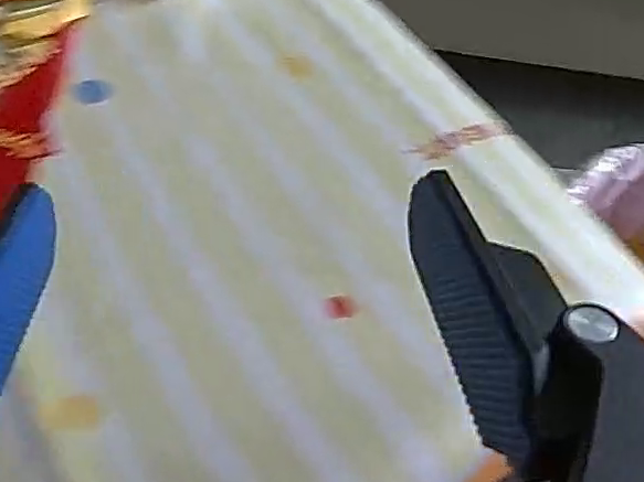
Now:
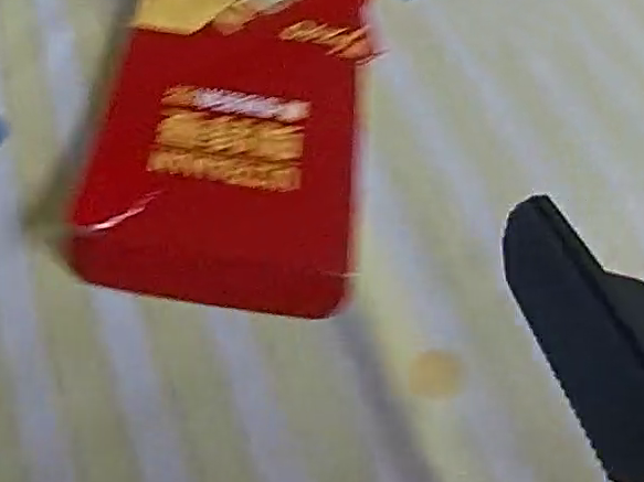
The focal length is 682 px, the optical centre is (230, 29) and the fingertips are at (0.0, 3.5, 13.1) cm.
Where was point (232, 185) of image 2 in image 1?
out of view
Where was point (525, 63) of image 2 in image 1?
[190, 152]
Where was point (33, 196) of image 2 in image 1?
out of view
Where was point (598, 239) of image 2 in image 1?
[241, 303]
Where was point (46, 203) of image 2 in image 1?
out of view
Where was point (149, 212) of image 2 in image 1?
out of view
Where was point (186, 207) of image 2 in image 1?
out of view
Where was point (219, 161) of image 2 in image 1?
out of view
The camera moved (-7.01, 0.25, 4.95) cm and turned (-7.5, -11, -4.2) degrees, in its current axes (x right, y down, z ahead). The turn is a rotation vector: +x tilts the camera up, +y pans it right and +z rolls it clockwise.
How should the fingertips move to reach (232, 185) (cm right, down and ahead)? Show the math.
Same point in image 1: out of view, so can't triangulate
Depth ≈ 18.5 cm
Right of the camera = (x − centre x) × depth ÷ focal length = (232 − 230) × 18.5 ÷ 682 = 0.1 cm
Down from the camera = (y − centre y) × depth ÷ focal length = (185 − 29) × 18.5 ÷ 682 = 4.2 cm
From the fingertips = (right, down, depth) − fingertips = (0.1, 4.2, 18.5) − (0.0, 3.5, 13.1) = (0.1, 0.7, 5.4) cm
Would closing now pinch that exact spot? no
